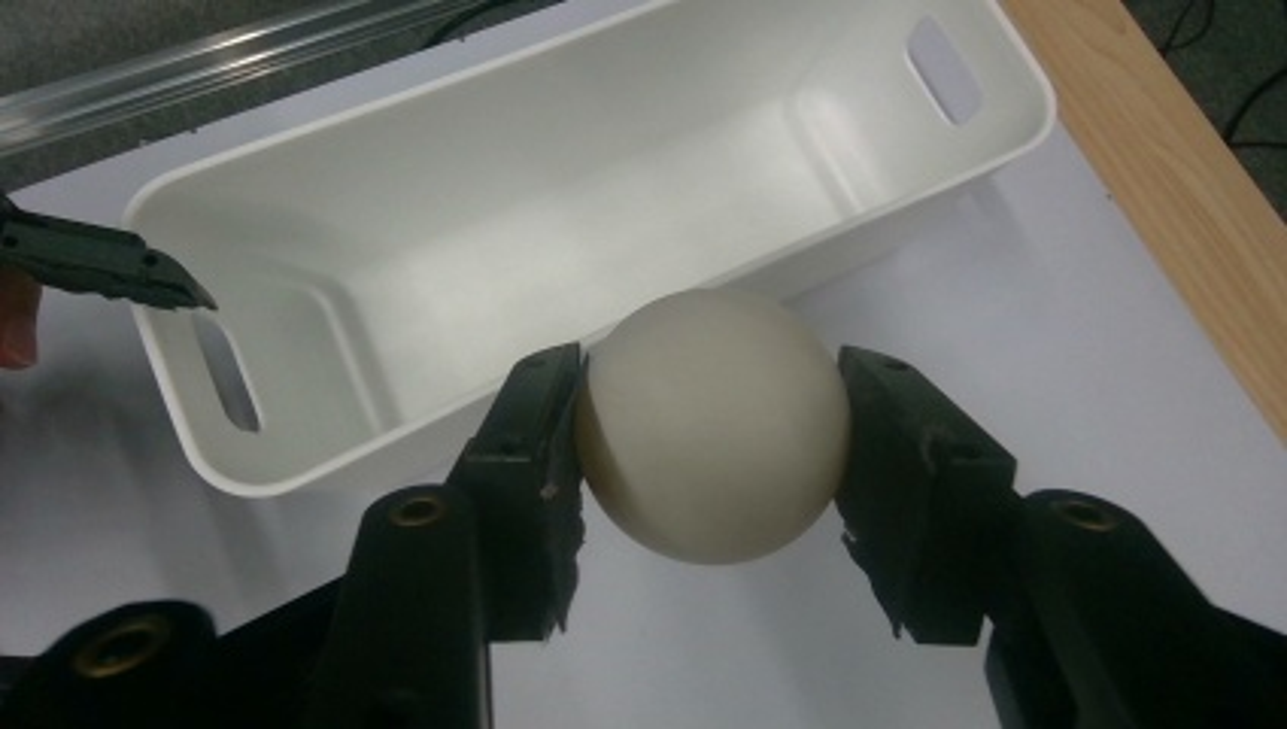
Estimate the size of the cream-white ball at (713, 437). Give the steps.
Real span: about 4.0 cm
Edges: (713, 290), (713, 563)
Span in the image = 563 - 290 = 273 px
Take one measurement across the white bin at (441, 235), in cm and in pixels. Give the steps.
Real span: about 27.7 cm
Edges: (159, 373), (1034, 63)
Span in the image = sqrt((1034 - 159)^2 + (373 - 63)^2) = 928 px
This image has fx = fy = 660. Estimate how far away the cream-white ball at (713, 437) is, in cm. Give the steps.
Distance from the camera = focal length * real span / span in the image = 660 * 4.0 / 273 = 9.7 cm
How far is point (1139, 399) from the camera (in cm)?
29.4
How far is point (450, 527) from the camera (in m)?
0.068
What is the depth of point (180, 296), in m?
0.167
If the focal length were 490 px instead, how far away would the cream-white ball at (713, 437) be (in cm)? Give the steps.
Distance from the camera = focal length * real span / span in the image = 490 * 4.0 / 273 = 7.2 cm
